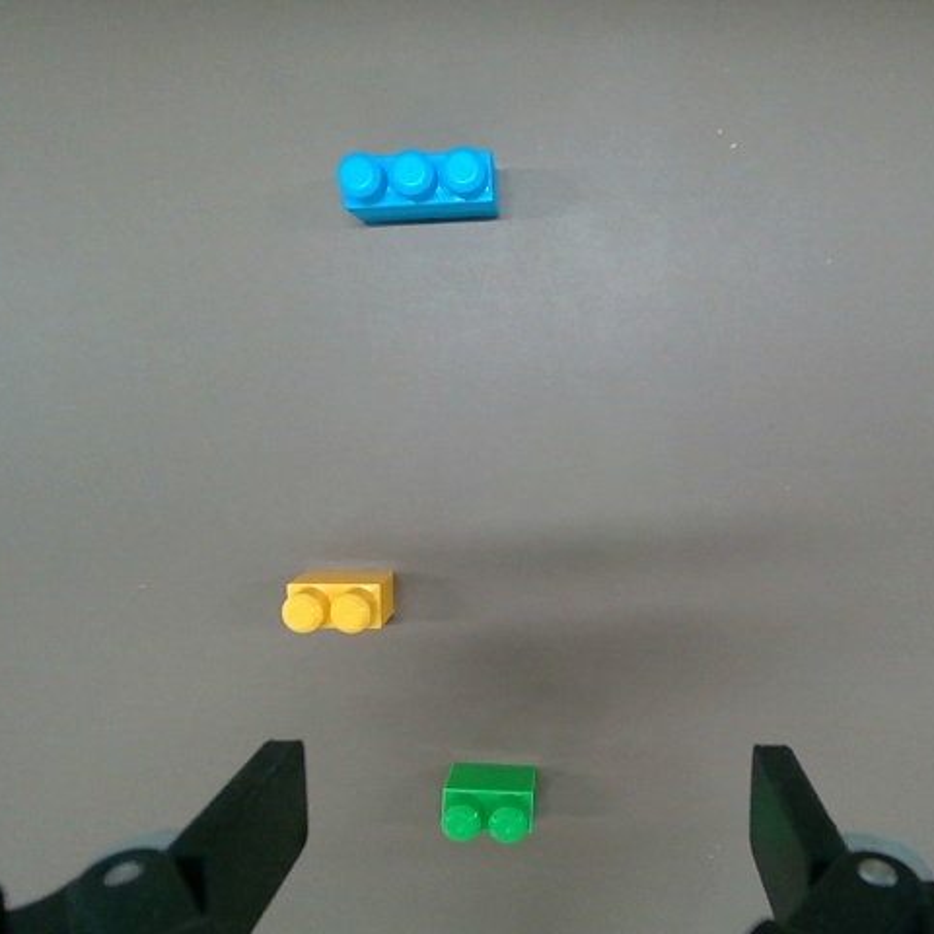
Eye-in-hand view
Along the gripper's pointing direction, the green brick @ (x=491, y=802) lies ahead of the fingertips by 13.2 in.
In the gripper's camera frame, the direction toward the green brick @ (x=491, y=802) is down.
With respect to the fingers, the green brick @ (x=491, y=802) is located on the left.
